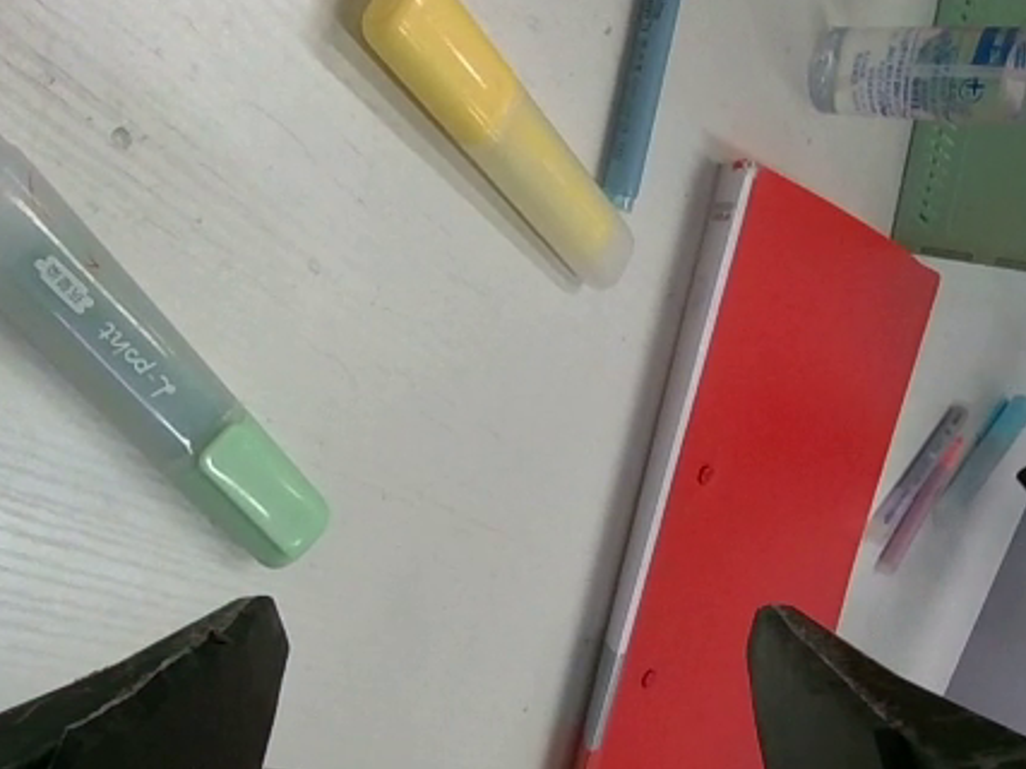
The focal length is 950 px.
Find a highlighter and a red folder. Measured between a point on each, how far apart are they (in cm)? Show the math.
Highlighter: pixel (424, 34), depth ≈ 21.7 cm
Red folder: pixel (808, 311), depth ≈ 39.5 cm
Difference across the image ≈ 14.1 cm
Depth difference = 39.5 − 21.7 = 17.8 cm
Straight-line distance = √(difference across the image² + depth difference²) = √(14.1² + 17.8²) = 22.7 cm
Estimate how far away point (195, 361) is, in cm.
21.0
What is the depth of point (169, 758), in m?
0.11
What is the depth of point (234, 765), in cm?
12.9
